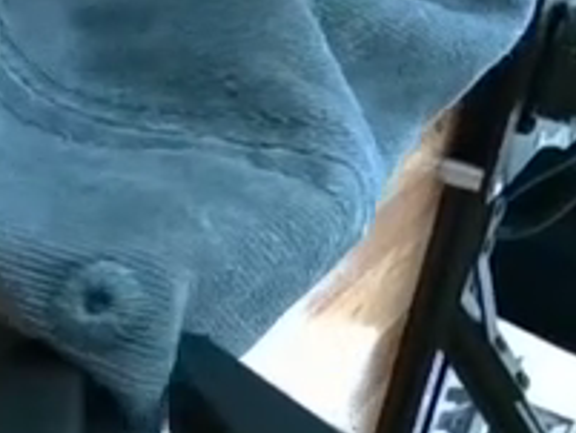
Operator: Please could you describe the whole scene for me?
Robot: A large piece of blue-grey fabric with seams and a round, button-like detail fills much of the view, seen close up and slightly blurry. To the right there are dark bars and some metallic-looking parts with a thin wire or cable. Behind them are a light brown patch and bright white areas.
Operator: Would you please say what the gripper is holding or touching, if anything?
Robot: Possibly the fabric, but it's unclear.
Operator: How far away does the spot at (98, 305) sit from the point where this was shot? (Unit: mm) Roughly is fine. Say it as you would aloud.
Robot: Ninety-four millimetres.
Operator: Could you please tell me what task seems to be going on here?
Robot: Some fabric, possibly a garment, seems to be being handled, though the exact task isn't clear.
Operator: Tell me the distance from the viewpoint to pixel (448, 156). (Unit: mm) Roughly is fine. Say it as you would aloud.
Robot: Five hundred fifteen millimetres.
